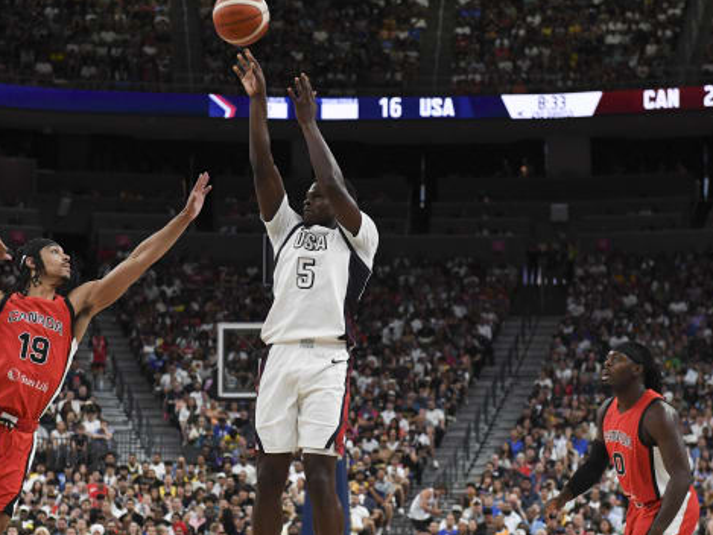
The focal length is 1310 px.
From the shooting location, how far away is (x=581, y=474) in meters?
8.55

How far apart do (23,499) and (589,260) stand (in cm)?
1884

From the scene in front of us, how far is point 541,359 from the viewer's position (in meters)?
31.3

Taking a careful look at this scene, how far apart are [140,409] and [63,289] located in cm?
1998

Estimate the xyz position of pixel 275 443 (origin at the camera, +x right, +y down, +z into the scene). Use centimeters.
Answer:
(-46, 99, 739)

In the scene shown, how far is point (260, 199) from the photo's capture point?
767 cm

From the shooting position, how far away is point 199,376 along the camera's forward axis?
28264mm

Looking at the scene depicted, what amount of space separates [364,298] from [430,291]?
1.78m

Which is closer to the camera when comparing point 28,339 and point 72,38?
point 28,339

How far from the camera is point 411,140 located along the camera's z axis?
3896 cm

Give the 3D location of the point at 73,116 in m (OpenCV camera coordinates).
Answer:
(-7.65, -4.09, 35.20)

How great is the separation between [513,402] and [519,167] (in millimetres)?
11407

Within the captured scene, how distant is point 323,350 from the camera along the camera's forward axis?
751 centimetres

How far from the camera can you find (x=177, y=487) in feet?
71.4

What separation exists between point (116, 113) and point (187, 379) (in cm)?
920

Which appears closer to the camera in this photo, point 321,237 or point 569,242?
point 321,237

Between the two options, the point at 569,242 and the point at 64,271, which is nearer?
the point at 64,271

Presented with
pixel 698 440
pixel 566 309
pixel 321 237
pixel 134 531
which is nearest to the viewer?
pixel 321 237

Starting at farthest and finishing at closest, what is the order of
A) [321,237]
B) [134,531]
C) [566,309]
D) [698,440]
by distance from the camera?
[566,309]
[698,440]
[134,531]
[321,237]

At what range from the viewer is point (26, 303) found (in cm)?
782

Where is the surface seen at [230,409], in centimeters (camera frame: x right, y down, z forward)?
(-249, 280, 2572)

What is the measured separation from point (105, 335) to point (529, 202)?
1276cm

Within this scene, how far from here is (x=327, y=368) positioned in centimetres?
746
